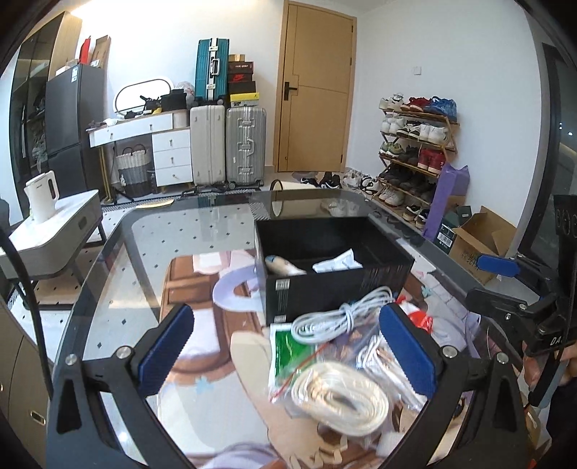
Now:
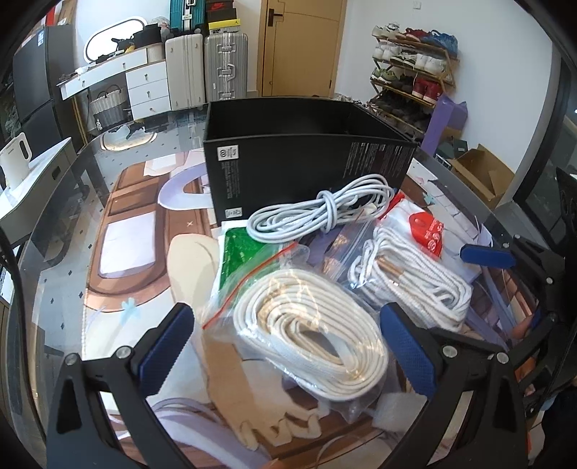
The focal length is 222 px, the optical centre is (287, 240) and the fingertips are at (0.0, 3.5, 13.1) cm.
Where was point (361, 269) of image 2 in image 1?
[365, 355]
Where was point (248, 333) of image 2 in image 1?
[301, 402]
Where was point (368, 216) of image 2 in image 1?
[376, 318]
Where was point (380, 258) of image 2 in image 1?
[379, 348]
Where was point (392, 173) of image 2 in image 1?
[395, 283]
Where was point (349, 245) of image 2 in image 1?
[360, 338]
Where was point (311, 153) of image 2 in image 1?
[338, 281]
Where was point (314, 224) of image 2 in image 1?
[338, 330]
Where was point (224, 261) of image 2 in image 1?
[276, 354]
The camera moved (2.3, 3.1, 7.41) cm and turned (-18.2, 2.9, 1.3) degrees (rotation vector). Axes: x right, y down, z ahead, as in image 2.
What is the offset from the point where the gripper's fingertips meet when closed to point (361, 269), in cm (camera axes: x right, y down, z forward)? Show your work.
In image 1: (365, 355)
Lens distortion: too large to triangulate
Estimated depth: about 13.2 cm
Right of the camera: about 4.6 cm
Down from the camera: about 1.8 cm
Offset = (right, down, depth) - fingertips = (4.6, 1.8, 13.2) - (0.0, 3.5, 13.1) = (4.6, -1.7, 0.1) cm
If I closed now, would that point be between the fingertips? maybe
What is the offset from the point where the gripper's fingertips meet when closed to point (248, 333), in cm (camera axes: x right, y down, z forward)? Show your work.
In image 1: (301, 402)
Lens distortion: too large to triangulate
Estimated depth: about 9.9 cm
Right of the camera: about -1.9 cm
Down from the camera: about 4.5 cm
Offset = (right, down, depth) - fingertips = (-1.9, 4.5, 9.9) - (0.0, 3.5, 13.1) = (-1.9, 1.0, -3.2) cm
If I closed now, would that point be between the fingertips? maybe
